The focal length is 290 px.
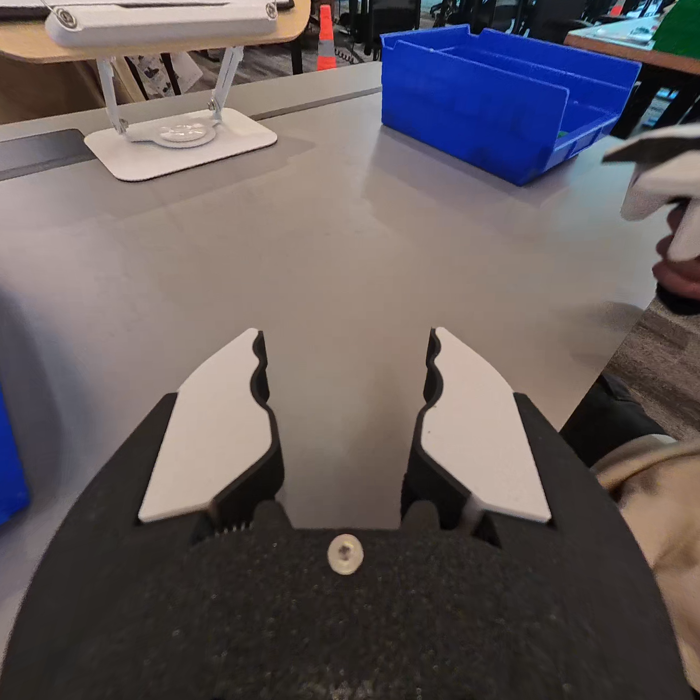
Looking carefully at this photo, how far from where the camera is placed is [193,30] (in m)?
0.283

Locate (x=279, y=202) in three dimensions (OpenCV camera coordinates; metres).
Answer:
(-0.083, -0.173, 0.344)

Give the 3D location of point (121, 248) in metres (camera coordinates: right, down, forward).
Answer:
(-0.220, -0.098, 0.283)

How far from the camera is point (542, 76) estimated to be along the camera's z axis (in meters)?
0.458

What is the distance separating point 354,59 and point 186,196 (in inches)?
153.12

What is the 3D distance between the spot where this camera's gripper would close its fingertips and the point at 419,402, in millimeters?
91

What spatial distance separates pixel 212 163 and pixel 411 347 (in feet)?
1.224

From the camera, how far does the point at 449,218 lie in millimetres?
341

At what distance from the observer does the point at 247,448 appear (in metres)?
0.071

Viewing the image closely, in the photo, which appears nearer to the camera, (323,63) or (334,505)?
(334,505)

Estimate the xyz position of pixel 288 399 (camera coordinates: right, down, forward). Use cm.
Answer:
(-4.2, 3.4, 20.1)

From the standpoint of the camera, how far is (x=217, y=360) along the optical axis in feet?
0.334

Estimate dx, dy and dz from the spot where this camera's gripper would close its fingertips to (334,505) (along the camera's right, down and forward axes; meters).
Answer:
(-0.007, 0.097, 0.022)

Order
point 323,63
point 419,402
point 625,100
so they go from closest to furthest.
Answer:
point 419,402, point 625,100, point 323,63

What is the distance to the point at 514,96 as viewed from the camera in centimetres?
33.5

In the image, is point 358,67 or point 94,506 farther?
point 358,67

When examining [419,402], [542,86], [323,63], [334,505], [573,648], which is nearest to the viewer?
[573,648]

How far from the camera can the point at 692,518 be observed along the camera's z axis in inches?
9.87

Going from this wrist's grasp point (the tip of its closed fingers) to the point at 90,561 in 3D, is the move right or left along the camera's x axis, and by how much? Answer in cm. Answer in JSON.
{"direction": "left", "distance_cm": 4.4}

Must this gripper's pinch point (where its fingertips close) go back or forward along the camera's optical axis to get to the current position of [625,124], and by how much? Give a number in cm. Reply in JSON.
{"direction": "forward", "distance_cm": 113.7}

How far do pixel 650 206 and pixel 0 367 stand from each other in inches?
18.98

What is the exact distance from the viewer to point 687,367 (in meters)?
1.141

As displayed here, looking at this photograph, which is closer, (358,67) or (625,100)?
(625,100)

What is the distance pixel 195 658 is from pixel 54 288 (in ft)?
1.067

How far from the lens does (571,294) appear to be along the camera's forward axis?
27.5cm

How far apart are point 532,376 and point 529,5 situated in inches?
202.81

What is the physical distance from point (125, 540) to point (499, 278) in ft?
1.028
